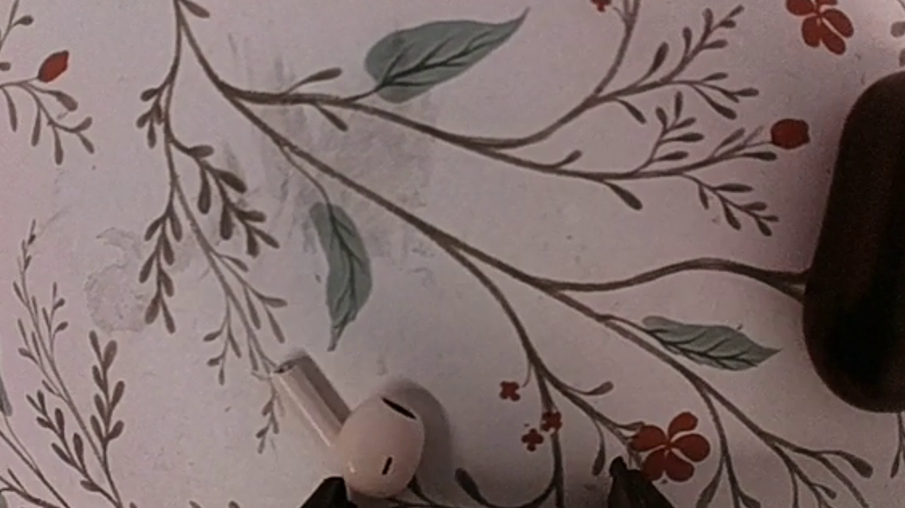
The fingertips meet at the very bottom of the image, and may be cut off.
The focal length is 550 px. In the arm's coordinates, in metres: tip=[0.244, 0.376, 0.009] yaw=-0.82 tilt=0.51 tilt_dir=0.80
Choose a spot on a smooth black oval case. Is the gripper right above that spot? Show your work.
Smooth black oval case: pixel (896, 278)
Where the gripper would land: (482, 496)
Gap right in the picture ≈ 0.072 m
Gap up in the picture ≈ 0.039 m
Picture right, in the arm's axes = (cos(yaw), sin(yaw)) = (cos(-0.82), sin(-0.82)) = (0.682, -0.731)
Picture up, in the arm's axes = (-sin(yaw), cos(yaw)) = (0.731, 0.682)
Move = gap right × picture right + gap up × picture up = 0.072 × (0.682, -0.731) + 0.039 × (0.731, 0.682) = (0.078, -0.026) m
Goal = tip + move = (0.244, 0.376) + (0.078, -0.026) = (0.322, 0.350) m
Distance to move = √(0.078² + (-0.026)²) = 0.082 m
Lined up (within 0.02 m)? 0.082 ≥ 0.02, so no
